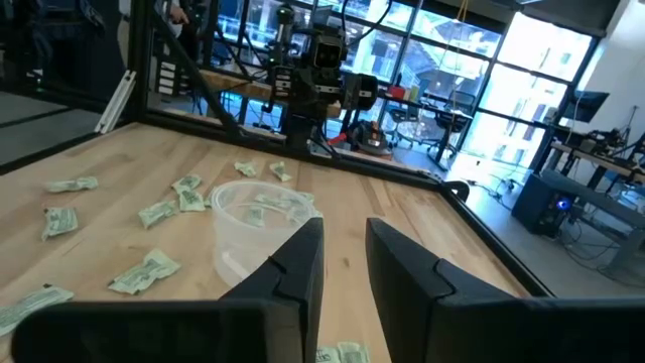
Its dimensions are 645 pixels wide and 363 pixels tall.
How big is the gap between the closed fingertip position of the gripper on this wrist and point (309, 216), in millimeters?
237

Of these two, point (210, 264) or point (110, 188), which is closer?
point (210, 264)

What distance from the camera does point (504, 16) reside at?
404.9cm

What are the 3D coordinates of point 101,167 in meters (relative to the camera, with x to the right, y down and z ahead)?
(-0.329, -0.018, 0.490)

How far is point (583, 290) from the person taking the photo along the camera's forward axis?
2.301 metres

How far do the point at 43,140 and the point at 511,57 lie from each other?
488.2cm

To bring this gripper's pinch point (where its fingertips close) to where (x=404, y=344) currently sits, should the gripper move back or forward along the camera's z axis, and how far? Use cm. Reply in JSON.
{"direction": "back", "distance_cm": 3.5}

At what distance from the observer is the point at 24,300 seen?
0.252m

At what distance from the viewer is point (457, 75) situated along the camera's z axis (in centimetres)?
424.1

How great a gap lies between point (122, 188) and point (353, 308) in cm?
35.0

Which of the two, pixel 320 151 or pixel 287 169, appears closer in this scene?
pixel 287 169

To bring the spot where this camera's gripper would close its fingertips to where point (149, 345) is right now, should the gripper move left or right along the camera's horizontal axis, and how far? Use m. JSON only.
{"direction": "left", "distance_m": 0.030}

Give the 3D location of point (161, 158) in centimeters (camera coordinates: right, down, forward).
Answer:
(-27.9, -3.7, 57.8)

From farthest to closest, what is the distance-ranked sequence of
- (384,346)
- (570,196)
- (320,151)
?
(570,196) > (320,151) > (384,346)

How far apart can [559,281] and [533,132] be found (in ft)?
8.732

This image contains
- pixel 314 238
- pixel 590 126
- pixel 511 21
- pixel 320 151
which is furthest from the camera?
pixel 511 21

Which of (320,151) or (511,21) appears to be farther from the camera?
(511,21)

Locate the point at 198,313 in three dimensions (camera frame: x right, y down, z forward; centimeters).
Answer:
(-1.3, 1.4, 3.6)

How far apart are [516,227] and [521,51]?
7.881 ft

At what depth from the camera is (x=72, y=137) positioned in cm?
56.4

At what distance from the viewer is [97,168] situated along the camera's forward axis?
484mm

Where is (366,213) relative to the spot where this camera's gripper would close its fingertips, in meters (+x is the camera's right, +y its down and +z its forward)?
(0.070, 0.040, 0.472)

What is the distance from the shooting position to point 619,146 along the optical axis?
121.18 inches

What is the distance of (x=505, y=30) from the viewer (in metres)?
4.068

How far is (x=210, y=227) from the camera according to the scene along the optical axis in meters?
0.420

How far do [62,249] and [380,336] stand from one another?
323 millimetres

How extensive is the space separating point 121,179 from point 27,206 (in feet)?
0.384
